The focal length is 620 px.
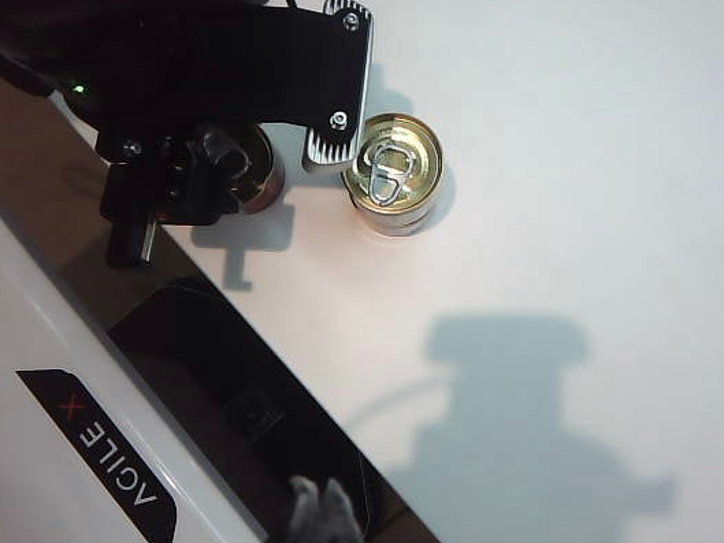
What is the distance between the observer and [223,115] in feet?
0.82

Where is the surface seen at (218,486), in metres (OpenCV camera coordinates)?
(-0.089, 0.133, 0.394)

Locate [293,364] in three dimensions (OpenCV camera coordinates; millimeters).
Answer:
(-42, 57, 387)

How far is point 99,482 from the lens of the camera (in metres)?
0.39

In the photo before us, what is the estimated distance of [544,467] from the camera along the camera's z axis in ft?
1.21

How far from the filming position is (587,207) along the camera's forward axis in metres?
0.38

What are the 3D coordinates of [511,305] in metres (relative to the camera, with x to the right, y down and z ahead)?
(0.091, 0.021, 0.379)

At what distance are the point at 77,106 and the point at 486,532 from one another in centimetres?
31.0

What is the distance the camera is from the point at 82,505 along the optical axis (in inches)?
15.25

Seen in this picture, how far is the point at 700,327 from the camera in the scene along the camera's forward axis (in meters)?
0.37

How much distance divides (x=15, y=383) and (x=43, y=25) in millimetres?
276

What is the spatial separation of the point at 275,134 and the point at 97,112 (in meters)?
0.15

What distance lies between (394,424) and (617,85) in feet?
0.83

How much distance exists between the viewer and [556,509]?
0.36 metres

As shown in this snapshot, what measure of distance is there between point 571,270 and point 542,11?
168 mm

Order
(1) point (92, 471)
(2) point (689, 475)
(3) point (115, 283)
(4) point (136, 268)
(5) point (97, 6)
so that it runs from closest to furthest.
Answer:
(5) point (97, 6)
(4) point (136, 268)
(2) point (689, 475)
(1) point (92, 471)
(3) point (115, 283)

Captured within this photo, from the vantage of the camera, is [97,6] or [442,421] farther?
[442,421]

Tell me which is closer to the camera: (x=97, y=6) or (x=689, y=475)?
(x=97, y=6)

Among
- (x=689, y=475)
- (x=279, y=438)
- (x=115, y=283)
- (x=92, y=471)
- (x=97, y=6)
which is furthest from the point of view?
(x=115, y=283)

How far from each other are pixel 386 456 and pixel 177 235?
190 mm

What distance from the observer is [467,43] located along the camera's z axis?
1.300ft

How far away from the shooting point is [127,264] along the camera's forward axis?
0.26m

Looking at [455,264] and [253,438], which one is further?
[253,438]
